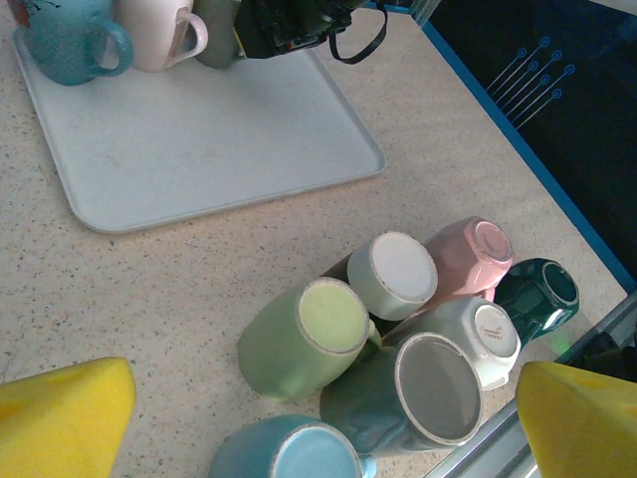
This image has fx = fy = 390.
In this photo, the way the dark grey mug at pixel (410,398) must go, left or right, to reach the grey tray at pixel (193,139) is left.
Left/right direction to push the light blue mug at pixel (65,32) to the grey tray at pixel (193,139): right.
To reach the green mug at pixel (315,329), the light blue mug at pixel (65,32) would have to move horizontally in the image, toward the right.
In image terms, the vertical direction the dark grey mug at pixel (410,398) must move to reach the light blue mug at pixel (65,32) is up.
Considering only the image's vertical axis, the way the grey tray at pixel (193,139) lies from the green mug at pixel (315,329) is up.
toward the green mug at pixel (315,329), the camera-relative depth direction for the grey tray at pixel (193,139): closer
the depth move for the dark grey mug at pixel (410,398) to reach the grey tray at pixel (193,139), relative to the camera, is farther
